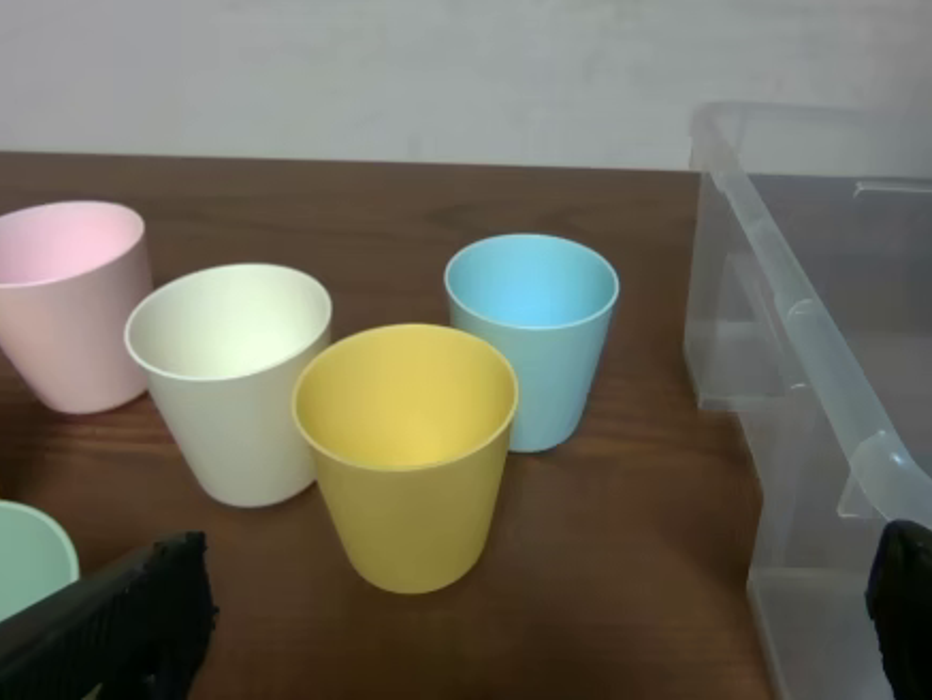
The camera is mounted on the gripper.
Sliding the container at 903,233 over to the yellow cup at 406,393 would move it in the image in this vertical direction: down.
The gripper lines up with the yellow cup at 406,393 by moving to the left.
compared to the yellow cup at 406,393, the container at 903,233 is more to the right in this shot.
